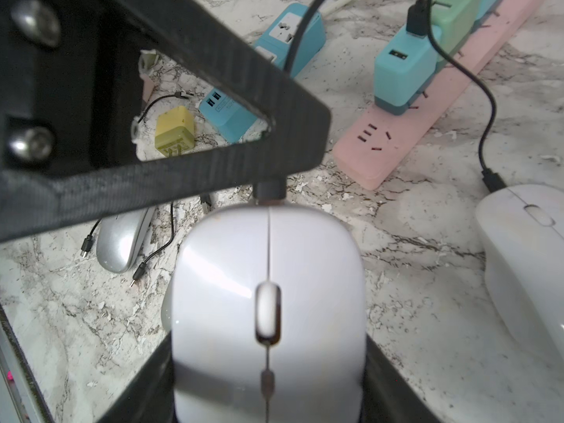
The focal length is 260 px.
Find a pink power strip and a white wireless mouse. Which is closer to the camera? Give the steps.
Pink power strip: pixel (382, 135), depth: about 20.6 cm
White wireless mouse: pixel (267, 282), depth: about 6.9 cm
Comparison: 6.9 < 20.6
Closer to the camera: white wireless mouse
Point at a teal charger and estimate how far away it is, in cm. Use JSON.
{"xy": [228, 116], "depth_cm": 27.0}
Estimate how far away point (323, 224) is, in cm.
7.3
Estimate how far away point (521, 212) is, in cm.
16.3
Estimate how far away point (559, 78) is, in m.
0.200
